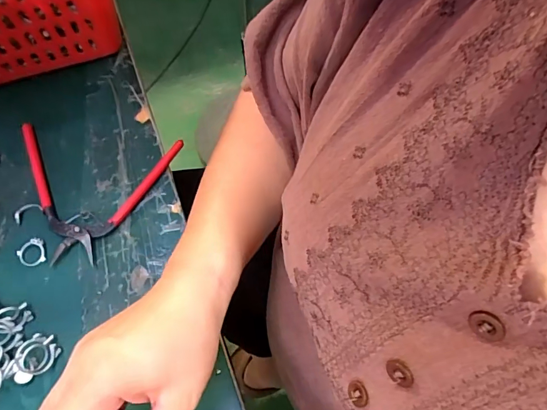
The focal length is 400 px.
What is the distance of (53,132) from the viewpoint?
0.396m

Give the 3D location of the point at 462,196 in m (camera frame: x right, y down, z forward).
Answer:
(0.079, -0.004, 0.166)

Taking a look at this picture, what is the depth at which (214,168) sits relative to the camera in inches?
12.20

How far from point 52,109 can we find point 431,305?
40.1 cm

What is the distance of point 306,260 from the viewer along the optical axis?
0.702 ft

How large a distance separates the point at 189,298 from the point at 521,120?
18.3cm

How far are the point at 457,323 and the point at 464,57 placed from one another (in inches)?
4.32

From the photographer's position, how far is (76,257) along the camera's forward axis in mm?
335

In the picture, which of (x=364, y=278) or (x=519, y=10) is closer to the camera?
(x=519, y=10)

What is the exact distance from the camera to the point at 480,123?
0.502 ft

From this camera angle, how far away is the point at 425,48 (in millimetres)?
177

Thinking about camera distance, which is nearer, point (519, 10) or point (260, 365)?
point (519, 10)

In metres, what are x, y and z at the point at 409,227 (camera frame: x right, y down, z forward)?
(0.061, 0.010, 0.177)

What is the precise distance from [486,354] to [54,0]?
0.408m

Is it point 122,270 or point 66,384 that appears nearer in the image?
point 66,384

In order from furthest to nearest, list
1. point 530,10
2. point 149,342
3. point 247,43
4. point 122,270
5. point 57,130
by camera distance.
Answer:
1. point 57,130
2. point 122,270
3. point 247,43
4. point 149,342
5. point 530,10

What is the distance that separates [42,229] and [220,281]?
0.197m

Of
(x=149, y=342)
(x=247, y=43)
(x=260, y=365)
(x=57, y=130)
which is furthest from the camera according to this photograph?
(x=260, y=365)

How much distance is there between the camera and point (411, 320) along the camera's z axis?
0.174m

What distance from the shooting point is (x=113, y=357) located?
0.197m

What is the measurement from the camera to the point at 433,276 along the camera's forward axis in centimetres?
16.2

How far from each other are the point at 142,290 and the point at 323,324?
0.173 metres

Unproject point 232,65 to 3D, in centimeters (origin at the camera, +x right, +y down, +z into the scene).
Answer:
(-14.5, -50.0, 141.8)
